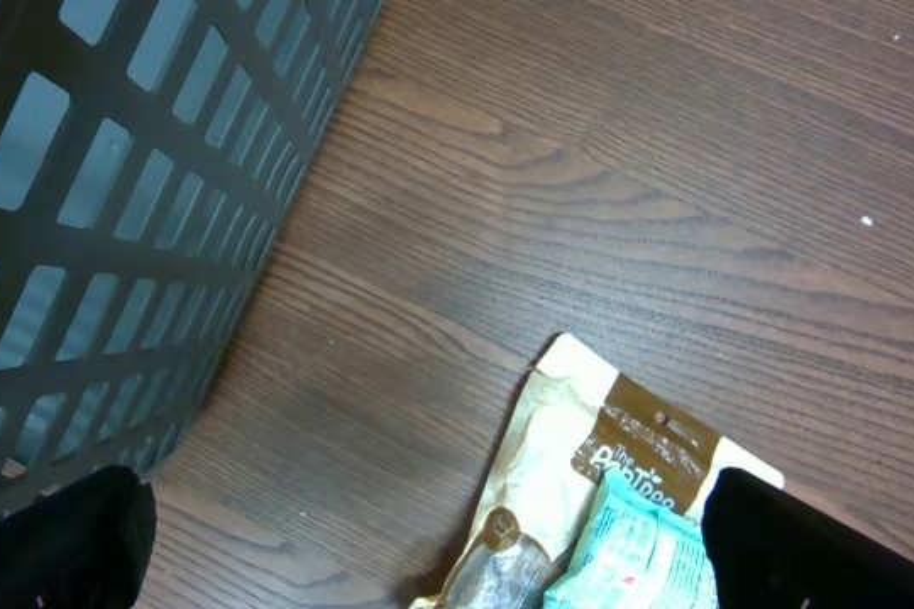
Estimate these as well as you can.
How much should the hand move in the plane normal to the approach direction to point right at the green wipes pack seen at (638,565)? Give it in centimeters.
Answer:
Right 11.7 centimeters, down 16.9 centimeters.
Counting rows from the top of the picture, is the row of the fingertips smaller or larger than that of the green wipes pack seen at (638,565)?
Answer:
Smaller.
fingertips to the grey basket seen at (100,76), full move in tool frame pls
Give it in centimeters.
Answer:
Left 6.1 centimeters, up 6.5 centimeters, forward 4.8 centimeters.
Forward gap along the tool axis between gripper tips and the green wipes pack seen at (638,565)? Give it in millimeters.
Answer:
Roughly 121 millimeters.
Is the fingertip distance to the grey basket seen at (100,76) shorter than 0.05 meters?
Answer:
No.
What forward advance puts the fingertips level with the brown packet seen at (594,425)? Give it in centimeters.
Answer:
Roughly 17.8 centimeters.
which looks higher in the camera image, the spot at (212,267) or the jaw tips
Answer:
The spot at (212,267).
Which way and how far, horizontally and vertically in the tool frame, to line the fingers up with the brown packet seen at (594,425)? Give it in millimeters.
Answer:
Right 105 millimeters, down 125 millimeters.
